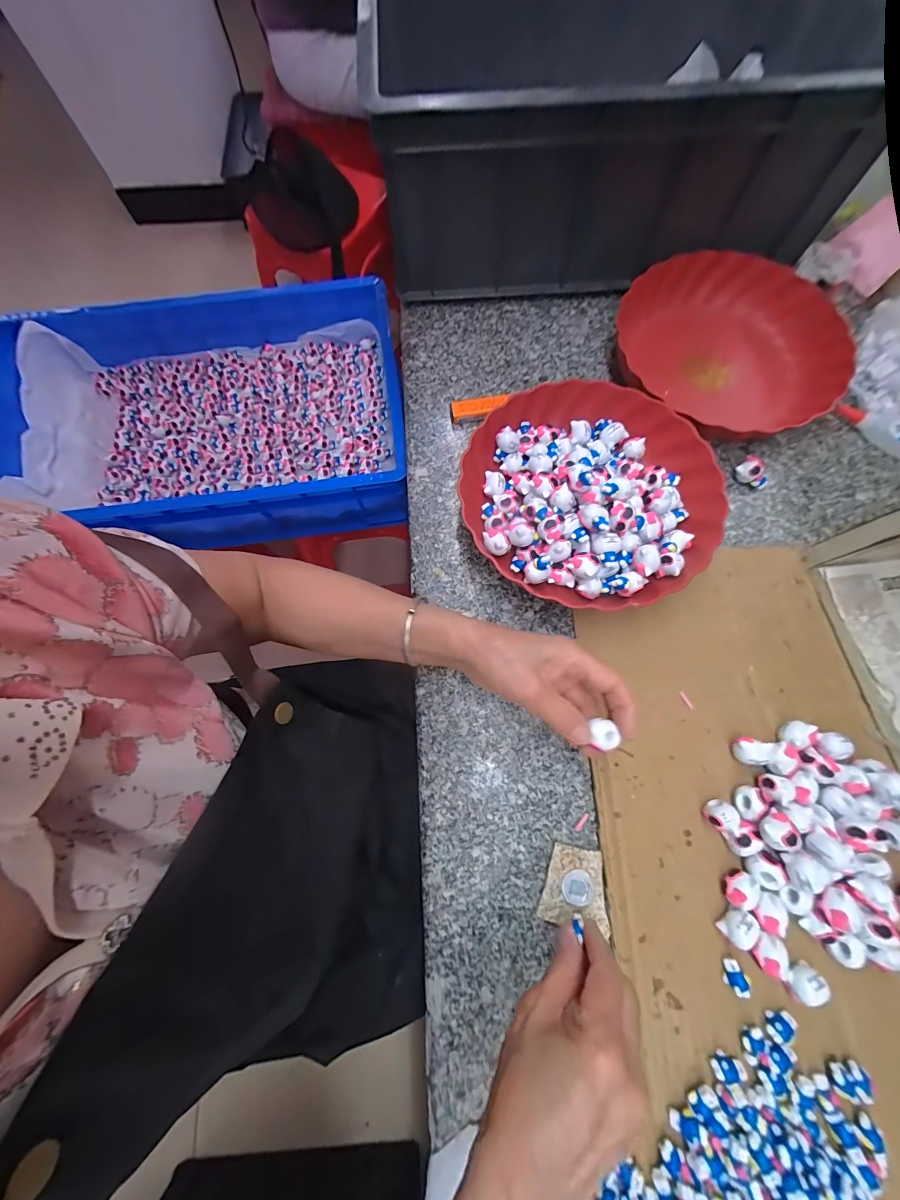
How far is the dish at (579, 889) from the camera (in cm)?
30.8
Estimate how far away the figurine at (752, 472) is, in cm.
40.5
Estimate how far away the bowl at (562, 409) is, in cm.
38.1
